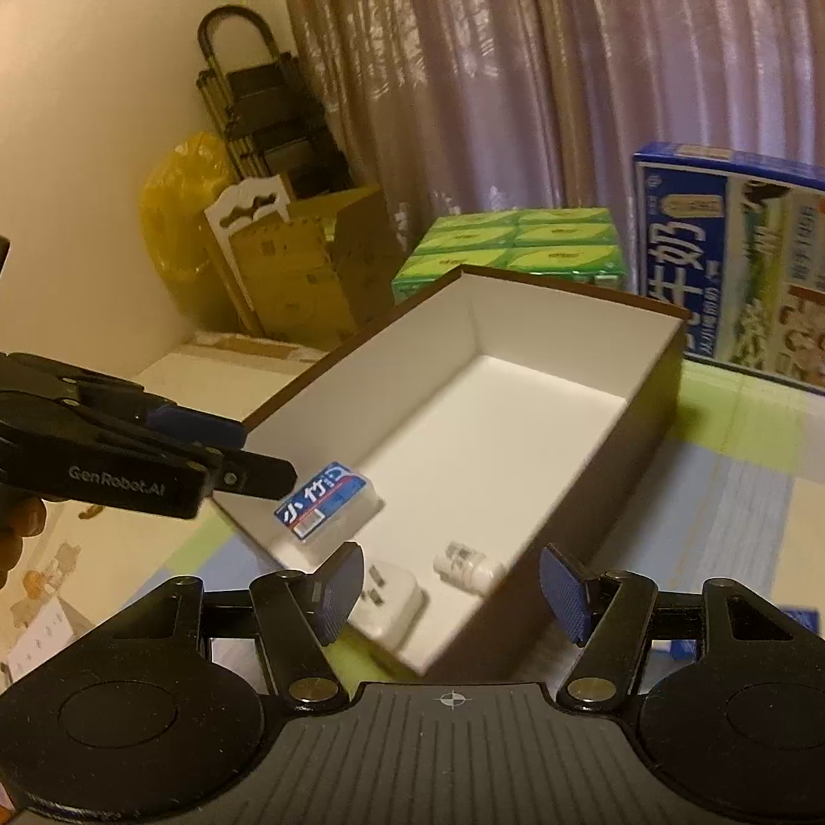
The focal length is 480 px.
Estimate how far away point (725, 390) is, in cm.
44.2
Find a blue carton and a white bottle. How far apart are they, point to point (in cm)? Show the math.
Blue carton: at (782, 259), depth ~ 34.5 cm
White bottle: at (461, 565), depth ~ 33.2 cm
Offset across the image ~ 39.9 cm
Depth offset = 34.5 - 33.2 = 1.3 cm
Distance = sqrt(offset across the image**2 + depth offset**2) = sqrt(39.9**2 + 1.3**2) = 39.9 cm
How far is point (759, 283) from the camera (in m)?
0.377
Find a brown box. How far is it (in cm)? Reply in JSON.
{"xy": [317, 273], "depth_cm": 113.3}
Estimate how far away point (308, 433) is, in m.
0.404
